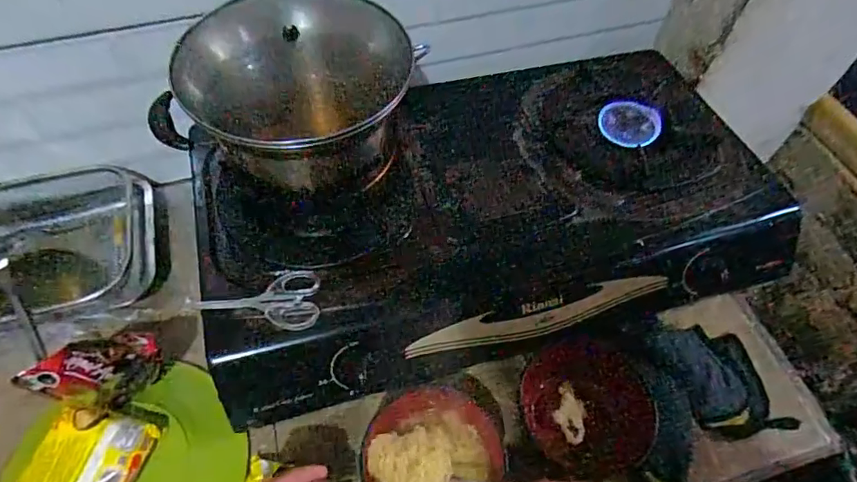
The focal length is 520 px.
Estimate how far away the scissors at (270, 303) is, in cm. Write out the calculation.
Edge pixels: (187, 305), (318, 305)
Physical size across the line of sight ~ 13.2 cm
Apparent size = 318 - 187 = 131 px
Depth = focal length * physical size / apparent size = 520 * 13.2 / 131 = 52.4 cm
